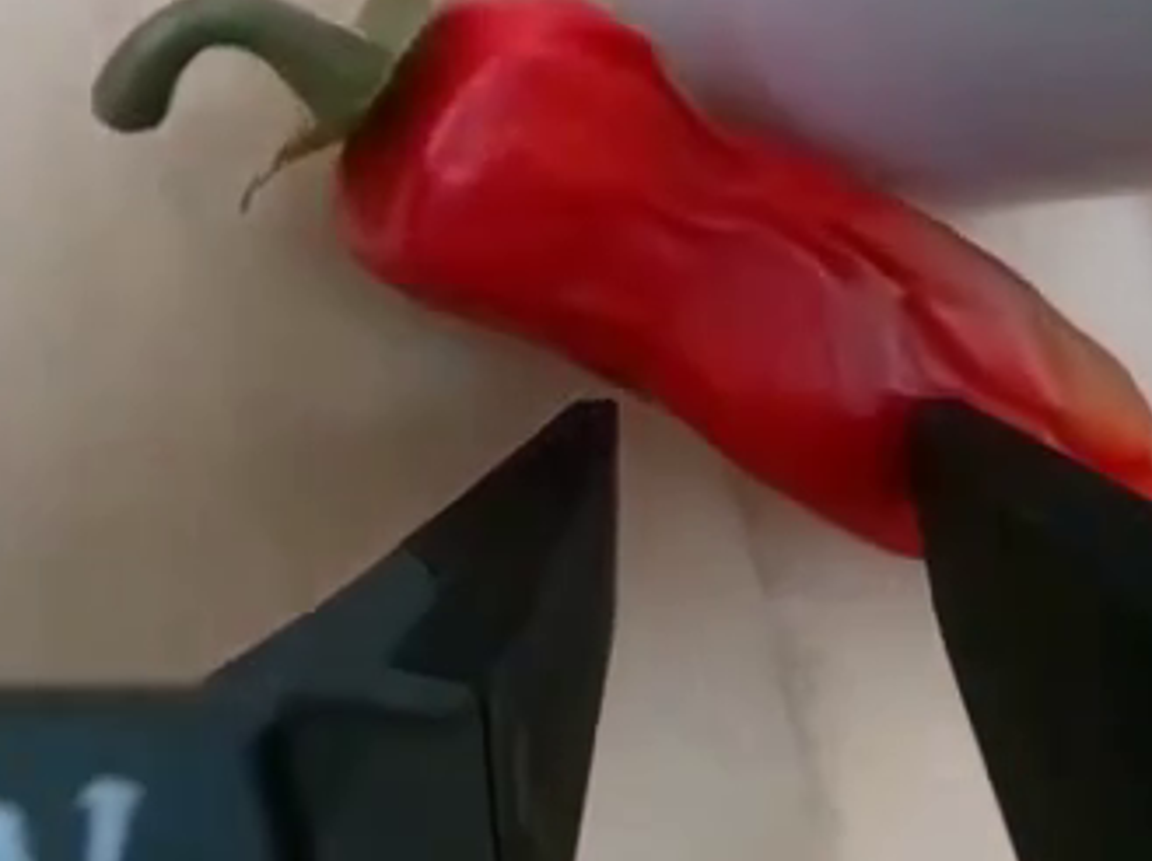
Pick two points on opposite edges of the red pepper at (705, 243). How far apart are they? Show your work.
Physical size: about 2.7 cm
Opposite edges: (626, 382), (765, 139)
Apparent size = sqrt((765 - 626)^2 + (382 - 139)^2) = 280 px
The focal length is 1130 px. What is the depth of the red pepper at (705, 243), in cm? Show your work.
Distance = focal length * physical size / apparent size = 1130 * 2.7 / 280 = 10.9 cm
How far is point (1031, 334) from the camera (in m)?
0.116
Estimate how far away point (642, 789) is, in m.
0.129
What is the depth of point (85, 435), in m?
0.107
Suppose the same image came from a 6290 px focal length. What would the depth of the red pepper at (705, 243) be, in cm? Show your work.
Distance = focal length * physical size / apparent size = 6290 * 2.7 / 280 = 60.7 cm
